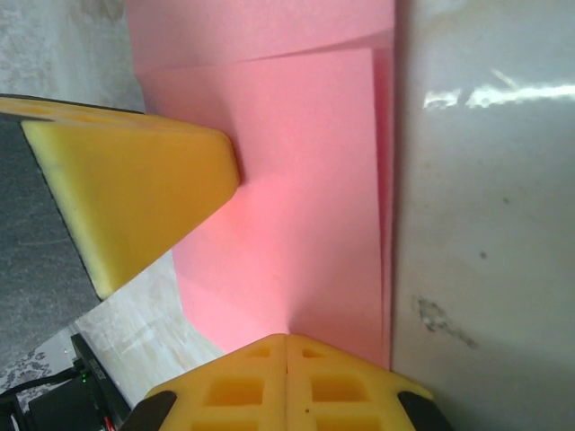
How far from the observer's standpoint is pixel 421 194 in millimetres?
56

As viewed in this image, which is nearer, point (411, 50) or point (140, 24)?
point (411, 50)

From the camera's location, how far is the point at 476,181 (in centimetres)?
4.9

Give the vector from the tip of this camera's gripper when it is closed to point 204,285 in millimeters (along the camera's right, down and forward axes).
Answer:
(-29, -12, 28)

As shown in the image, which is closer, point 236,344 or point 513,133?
point 513,133

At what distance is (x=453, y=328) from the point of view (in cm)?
5.8

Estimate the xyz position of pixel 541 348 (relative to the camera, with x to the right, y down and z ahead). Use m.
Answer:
(0.035, 0.018, 0.049)

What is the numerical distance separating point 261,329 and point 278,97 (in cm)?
6.4

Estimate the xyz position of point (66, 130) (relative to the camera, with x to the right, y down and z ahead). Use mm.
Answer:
(-34, -14, 54)

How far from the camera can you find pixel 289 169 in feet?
0.243

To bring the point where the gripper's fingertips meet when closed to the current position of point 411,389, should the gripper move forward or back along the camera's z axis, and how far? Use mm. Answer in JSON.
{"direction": "back", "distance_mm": 29}

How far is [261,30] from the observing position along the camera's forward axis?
6.9cm

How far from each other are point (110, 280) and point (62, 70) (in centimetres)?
16.5

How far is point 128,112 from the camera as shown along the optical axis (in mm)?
90

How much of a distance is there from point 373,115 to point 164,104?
0.235ft

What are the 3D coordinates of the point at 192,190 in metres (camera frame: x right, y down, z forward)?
(-0.020, -0.006, 0.074)

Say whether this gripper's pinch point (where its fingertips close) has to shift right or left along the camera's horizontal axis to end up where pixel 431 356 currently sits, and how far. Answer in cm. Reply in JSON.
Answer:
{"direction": "right", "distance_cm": 2.5}

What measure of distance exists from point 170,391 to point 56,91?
0.200 m

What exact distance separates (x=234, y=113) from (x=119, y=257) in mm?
41

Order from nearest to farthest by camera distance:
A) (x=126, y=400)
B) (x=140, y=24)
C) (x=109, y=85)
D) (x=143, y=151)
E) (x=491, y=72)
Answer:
(x=491, y=72) → (x=143, y=151) → (x=140, y=24) → (x=109, y=85) → (x=126, y=400)

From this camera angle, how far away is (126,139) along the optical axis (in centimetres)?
6.2

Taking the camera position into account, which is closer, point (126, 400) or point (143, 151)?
point (143, 151)

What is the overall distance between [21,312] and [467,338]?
7.4cm

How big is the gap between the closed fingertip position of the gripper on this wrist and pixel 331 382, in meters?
0.025

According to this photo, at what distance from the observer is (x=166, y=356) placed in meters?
0.181

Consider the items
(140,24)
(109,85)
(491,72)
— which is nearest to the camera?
(491,72)

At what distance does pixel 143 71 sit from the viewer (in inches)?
4.33
